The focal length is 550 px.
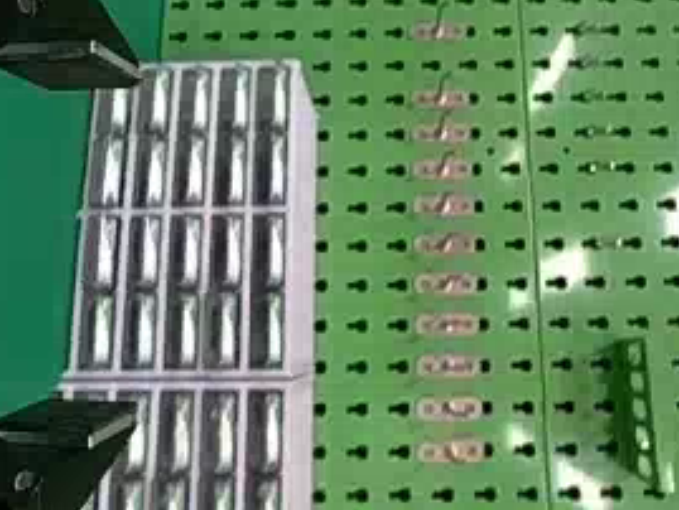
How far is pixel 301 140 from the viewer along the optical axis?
2.056 feet

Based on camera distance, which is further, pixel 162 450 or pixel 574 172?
pixel 574 172

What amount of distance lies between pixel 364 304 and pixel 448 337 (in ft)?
0.361

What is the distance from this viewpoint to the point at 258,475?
52.0cm

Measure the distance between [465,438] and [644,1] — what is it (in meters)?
0.650

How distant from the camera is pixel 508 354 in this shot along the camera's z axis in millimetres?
653

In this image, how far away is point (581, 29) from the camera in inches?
28.14

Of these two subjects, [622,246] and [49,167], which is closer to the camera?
[49,167]

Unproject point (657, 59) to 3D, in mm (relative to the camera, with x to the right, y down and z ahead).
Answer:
(430, -265, 696)

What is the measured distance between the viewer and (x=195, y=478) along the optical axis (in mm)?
515

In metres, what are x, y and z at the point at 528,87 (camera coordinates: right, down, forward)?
(0.254, -0.225, 0.707)

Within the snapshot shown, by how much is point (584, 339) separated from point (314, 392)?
13.19 inches

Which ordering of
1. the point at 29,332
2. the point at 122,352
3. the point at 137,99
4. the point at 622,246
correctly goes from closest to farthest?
the point at 29,332, the point at 122,352, the point at 137,99, the point at 622,246

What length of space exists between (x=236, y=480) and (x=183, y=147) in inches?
13.10

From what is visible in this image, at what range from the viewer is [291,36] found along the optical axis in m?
0.766

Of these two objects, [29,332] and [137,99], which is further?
[137,99]

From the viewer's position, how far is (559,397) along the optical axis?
63.7 cm

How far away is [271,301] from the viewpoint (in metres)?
0.525

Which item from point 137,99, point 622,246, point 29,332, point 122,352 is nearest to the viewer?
point 29,332

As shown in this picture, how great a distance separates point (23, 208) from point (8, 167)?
0.123ft

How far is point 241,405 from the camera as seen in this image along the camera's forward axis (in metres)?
0.521

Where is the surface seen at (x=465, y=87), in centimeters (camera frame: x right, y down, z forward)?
(17.0, -22.5, 71.5)

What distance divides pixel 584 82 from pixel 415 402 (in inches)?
18.72
